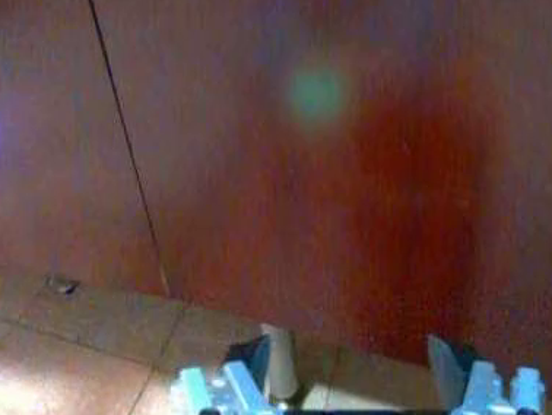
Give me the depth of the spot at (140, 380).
81.7 centimetres
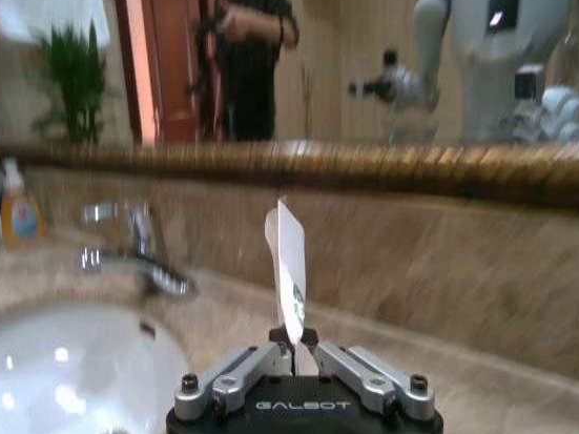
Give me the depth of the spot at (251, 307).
51.5 centimetres
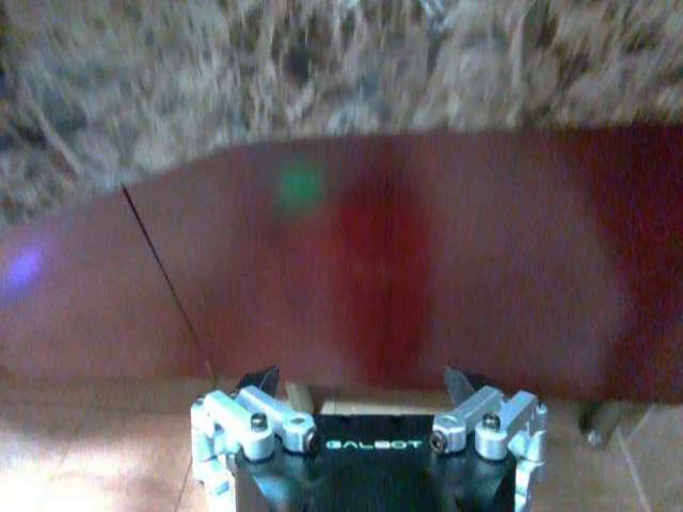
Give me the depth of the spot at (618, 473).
63.7 centimetres
